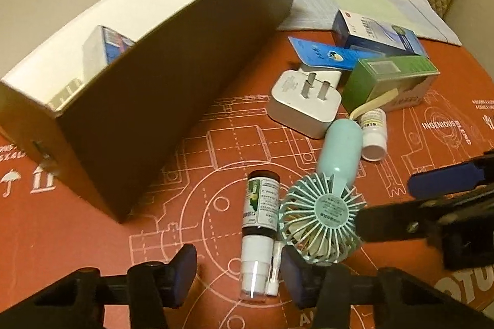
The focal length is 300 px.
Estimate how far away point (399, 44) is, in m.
0.306
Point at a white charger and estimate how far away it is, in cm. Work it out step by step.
Position in the image: (305, 103)
Edge pixels: (273, 86), (335, 116)
Size in pixels = √((335 − 273)² + (116 − 86)²) = 69 px
Actual size ≈ 5.9 cm
Distance = focal length × actual size ÷ size in pixels = 300 × 5.9 ÷ 69 = 25.7 cm
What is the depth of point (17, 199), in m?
0.194
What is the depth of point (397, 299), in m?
0.070
